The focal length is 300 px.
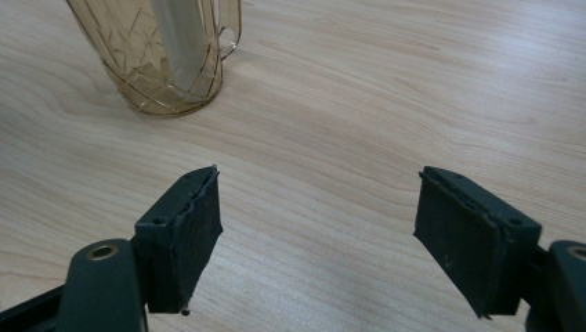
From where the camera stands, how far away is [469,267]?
7.4 cm

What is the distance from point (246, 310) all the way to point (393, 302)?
6.6 centimetres

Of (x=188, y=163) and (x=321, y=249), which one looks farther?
(x=188, y=163)

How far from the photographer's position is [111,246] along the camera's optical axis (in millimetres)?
65

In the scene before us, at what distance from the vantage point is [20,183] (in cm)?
16.6

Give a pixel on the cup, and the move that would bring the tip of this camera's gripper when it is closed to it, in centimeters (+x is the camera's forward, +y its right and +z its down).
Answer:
(163,53), offset (5.3, -8.0, -6.9)

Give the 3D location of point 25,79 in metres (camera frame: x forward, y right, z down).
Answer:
(0.218, -0.195, -0.063)

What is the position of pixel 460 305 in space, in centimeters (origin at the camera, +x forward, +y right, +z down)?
(13.5, 7.6, 6.3)

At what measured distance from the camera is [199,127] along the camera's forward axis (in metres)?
0.194

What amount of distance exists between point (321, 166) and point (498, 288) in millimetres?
119

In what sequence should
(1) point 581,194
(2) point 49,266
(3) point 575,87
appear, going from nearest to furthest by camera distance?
1. (2) point 49,266
2. (1) point 581,194
3. (3) point 575,87

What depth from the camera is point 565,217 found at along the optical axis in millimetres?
163

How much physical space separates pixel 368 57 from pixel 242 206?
16.4cm

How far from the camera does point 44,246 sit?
0.145 metres

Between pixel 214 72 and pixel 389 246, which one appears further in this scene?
pixel 214 72

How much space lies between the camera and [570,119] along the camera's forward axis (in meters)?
0.208

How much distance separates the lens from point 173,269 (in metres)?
0.066

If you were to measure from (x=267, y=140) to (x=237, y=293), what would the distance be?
9.2 centimetres
